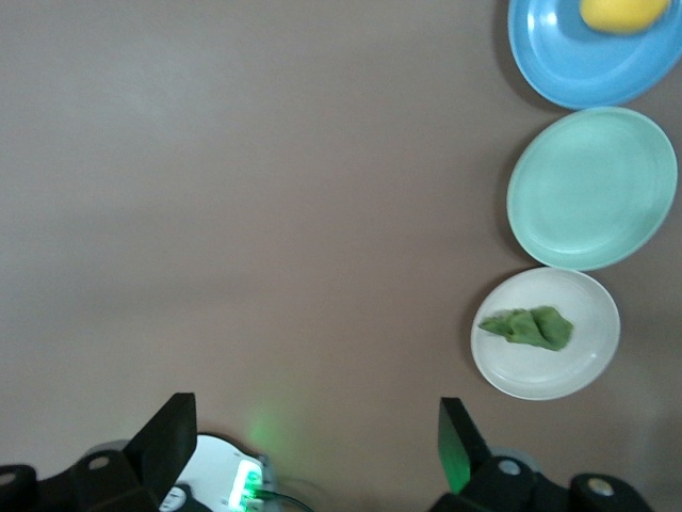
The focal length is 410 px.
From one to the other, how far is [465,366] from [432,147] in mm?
320

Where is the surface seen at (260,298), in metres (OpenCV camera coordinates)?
(-0.118, 0.053, 0.584)

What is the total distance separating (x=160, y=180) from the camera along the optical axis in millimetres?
531

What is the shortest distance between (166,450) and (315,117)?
17.27 inches

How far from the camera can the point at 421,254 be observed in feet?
1.814

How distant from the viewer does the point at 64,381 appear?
0.647m

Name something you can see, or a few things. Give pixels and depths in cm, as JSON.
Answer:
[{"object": "lettuce", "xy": [528, 326], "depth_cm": 54.5}]

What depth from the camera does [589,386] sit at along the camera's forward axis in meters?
0.612

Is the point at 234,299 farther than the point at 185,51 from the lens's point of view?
Yes

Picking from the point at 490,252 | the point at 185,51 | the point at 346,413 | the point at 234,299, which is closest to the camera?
the point at 185,51

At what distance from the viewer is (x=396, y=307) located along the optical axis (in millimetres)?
581

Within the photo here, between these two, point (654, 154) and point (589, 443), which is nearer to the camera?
point (654, 154)

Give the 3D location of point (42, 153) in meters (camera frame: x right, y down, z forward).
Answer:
(-0.387, -0.138, 0.524)

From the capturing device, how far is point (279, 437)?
26.33 inches

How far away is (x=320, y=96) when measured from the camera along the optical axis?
49.0 cm

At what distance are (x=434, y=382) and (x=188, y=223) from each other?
0.421 m

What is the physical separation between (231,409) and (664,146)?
0.684 meters

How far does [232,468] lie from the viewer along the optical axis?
0.657m
